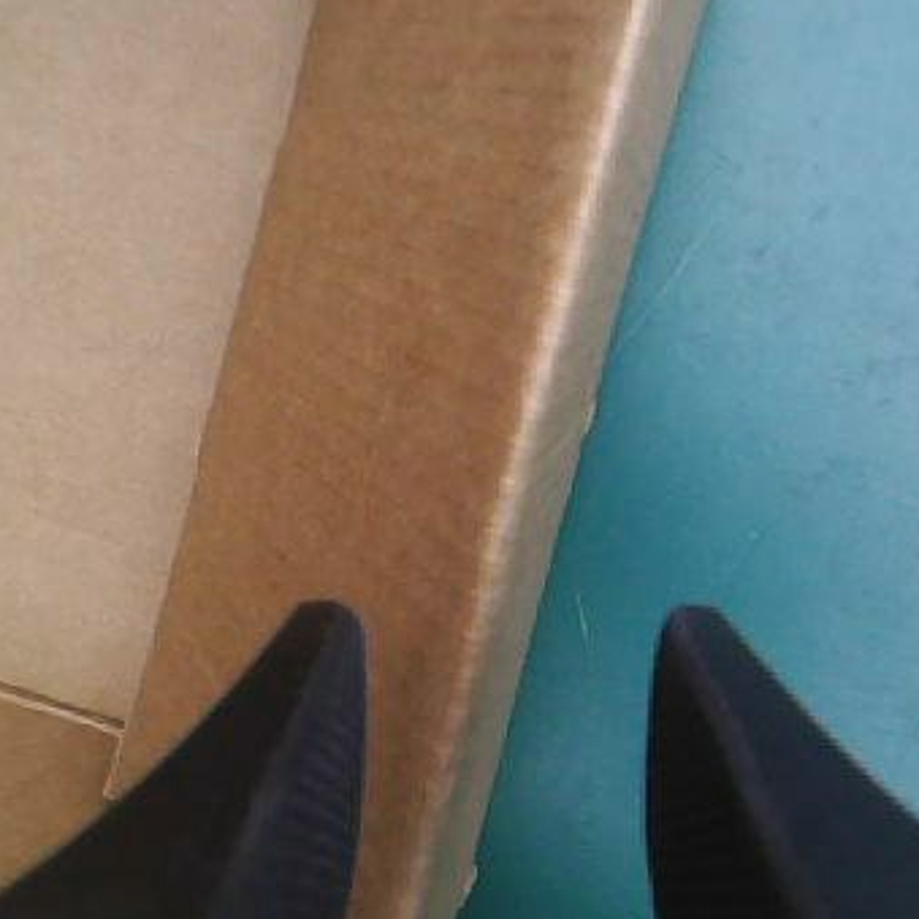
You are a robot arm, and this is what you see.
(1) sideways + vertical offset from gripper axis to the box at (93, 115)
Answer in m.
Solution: left by 0.082, up by 0.021
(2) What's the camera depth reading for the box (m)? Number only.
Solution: 0.272
